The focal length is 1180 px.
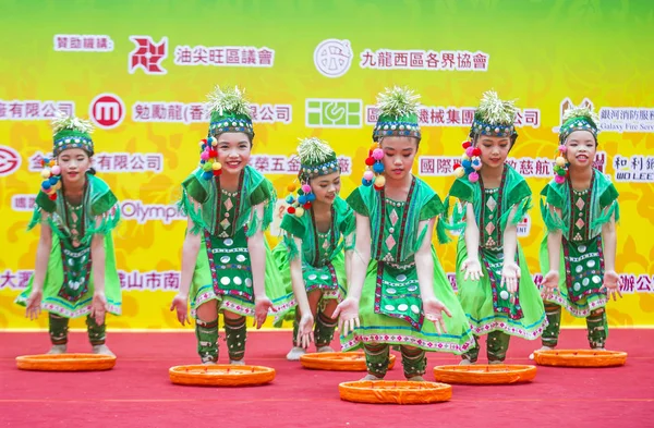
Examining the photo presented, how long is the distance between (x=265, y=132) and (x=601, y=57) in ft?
8.17

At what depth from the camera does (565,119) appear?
6535 mm

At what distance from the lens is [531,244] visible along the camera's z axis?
28.1ft

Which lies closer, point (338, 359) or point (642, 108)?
point (338, 359)

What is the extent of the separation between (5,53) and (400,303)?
4.46 m

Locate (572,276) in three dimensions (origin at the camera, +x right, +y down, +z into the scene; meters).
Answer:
(1.36, 0.34, 6.56)

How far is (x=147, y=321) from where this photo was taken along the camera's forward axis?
839cm

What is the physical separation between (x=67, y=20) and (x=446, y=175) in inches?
113

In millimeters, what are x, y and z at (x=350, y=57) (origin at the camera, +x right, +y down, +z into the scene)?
(166, -1113, 8375)

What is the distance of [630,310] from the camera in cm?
866

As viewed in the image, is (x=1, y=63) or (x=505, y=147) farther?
(x=1, y=63)

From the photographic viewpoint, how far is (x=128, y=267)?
8.32m

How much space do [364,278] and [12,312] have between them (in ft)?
13.8

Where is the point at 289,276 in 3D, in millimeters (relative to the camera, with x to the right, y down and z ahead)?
(-218, 360, 6840)

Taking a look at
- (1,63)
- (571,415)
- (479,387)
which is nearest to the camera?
(571,415)

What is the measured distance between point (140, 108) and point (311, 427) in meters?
4.60

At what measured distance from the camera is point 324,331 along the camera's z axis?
22.3ft

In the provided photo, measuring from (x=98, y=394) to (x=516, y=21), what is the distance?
4716 millimetres

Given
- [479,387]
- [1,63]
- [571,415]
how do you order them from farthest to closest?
[1,63] > [479,387] > [571,415]

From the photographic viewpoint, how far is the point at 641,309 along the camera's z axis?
865 centimetres

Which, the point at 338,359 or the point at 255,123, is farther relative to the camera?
the point at 255,123

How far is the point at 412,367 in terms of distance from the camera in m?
5.02

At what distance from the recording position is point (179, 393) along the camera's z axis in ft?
16.4
